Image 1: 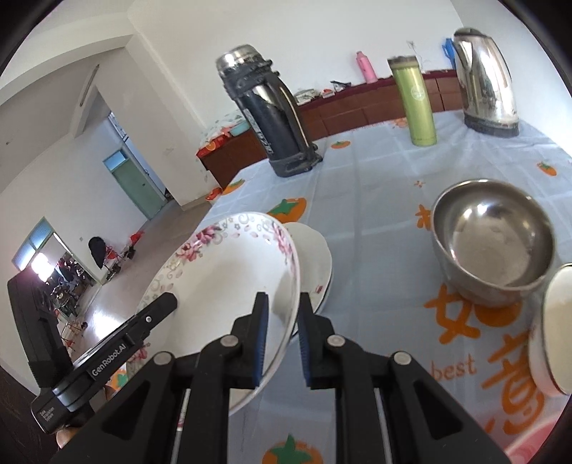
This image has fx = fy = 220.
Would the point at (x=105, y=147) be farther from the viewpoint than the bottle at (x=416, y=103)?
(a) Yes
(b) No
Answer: a
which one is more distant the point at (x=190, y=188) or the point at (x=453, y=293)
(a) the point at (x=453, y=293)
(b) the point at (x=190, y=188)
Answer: b
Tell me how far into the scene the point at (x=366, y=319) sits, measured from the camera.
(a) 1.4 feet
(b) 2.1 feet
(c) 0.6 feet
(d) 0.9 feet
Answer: c
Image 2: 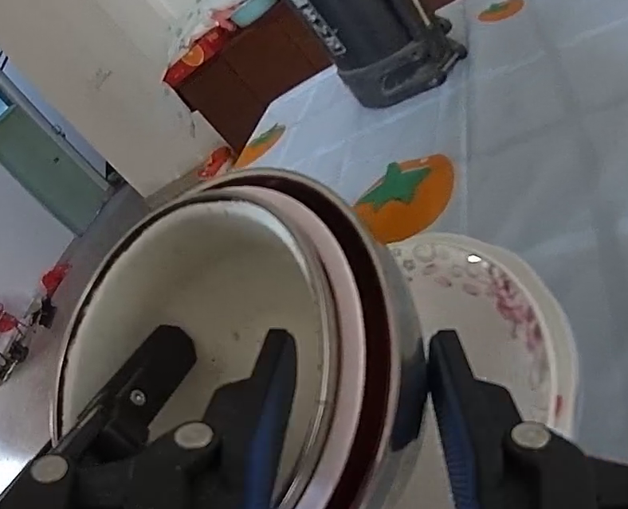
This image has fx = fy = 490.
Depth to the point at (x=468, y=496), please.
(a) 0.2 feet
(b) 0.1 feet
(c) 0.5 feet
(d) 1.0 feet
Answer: a
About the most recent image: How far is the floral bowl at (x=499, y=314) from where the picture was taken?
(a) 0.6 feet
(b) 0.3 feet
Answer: a
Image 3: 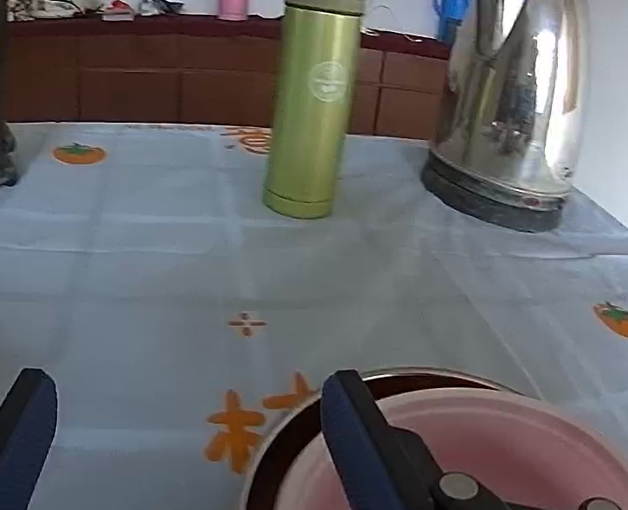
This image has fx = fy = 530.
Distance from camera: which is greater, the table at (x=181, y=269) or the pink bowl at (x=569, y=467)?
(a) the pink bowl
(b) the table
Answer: b
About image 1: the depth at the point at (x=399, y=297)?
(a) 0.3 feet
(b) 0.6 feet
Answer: b
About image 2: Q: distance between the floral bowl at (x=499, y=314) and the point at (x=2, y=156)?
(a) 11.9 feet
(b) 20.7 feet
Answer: b
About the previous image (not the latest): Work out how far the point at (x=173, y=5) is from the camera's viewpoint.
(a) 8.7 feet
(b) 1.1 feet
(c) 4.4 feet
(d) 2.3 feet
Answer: a
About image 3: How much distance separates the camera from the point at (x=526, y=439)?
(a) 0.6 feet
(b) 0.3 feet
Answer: a
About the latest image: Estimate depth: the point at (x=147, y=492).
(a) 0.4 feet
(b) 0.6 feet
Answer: b
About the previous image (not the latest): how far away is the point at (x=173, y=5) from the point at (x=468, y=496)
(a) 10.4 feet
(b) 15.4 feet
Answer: a
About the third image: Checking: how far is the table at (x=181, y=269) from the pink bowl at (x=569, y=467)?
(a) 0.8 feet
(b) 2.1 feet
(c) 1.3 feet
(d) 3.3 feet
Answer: a
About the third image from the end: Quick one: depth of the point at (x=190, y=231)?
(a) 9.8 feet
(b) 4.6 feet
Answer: a
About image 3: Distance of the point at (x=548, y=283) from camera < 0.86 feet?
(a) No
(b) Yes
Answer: a
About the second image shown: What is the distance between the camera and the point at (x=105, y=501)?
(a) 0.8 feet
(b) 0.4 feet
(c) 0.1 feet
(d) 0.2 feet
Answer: d
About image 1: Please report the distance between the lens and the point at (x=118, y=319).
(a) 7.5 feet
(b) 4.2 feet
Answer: a
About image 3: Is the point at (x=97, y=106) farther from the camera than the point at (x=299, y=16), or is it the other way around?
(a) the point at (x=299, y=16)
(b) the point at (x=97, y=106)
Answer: b
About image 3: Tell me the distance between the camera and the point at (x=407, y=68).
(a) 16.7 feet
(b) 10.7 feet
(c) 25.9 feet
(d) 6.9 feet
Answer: d
